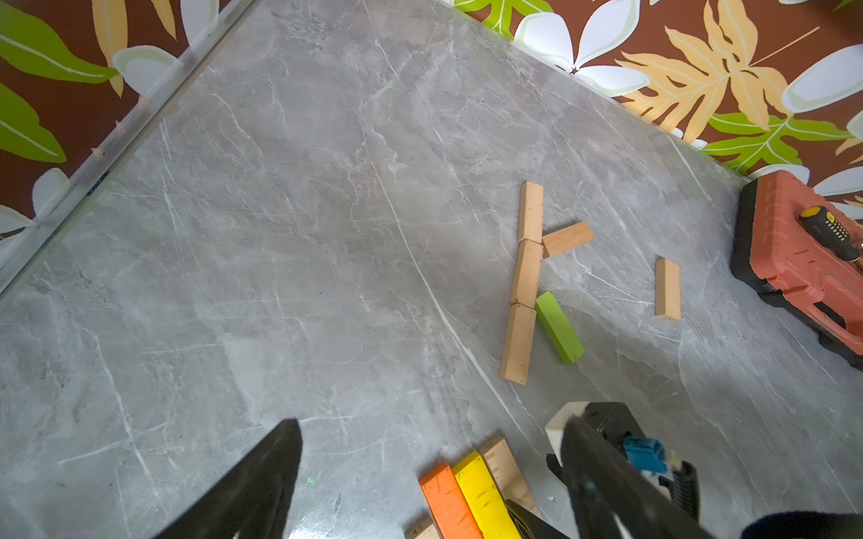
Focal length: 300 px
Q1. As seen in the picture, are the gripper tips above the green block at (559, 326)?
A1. No.

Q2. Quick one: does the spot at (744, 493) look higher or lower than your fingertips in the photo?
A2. The spot at (744, 493) is lower in the photo.

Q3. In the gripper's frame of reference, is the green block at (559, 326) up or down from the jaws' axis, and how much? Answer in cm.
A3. Move 12.1cm down.

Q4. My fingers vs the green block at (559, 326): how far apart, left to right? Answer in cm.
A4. 14.6cm to the right or so.

